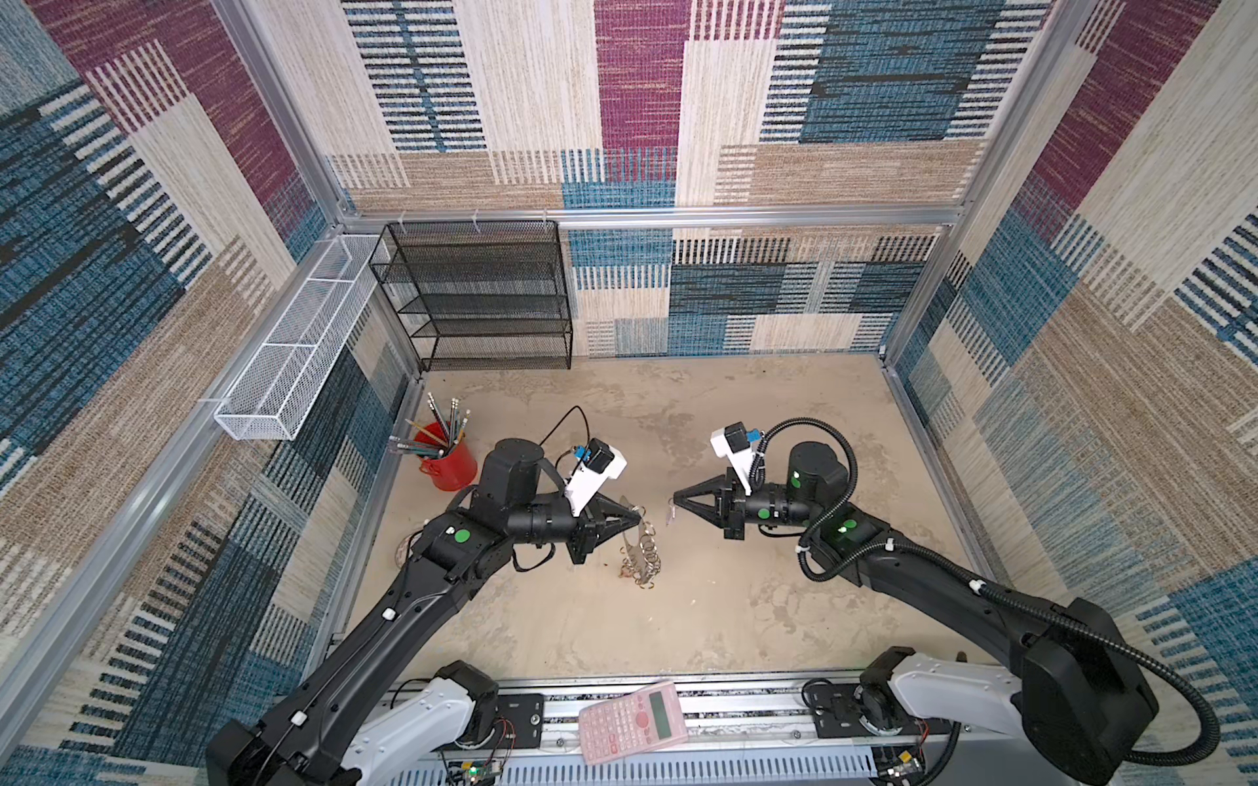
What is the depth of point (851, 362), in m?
1.243
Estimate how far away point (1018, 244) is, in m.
0.847
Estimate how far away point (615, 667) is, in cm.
79.8
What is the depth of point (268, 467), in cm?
77.1
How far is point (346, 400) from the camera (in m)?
0.982
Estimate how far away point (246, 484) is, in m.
0.726
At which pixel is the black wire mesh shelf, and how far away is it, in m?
(494, 295), 1.115 m
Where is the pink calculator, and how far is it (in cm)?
(650, 719), 73.9 cm
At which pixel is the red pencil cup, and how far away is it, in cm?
(449, 466), 93.8 cm
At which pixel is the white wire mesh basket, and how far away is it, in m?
(266, 398), 0.713 m
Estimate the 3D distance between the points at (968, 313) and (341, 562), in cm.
131.8
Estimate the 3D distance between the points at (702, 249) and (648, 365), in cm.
31.1
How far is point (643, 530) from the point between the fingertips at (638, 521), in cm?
1.7
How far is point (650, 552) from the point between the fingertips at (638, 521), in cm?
4.6
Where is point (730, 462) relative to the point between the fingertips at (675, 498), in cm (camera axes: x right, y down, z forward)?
7.0, -5.8, -5.6
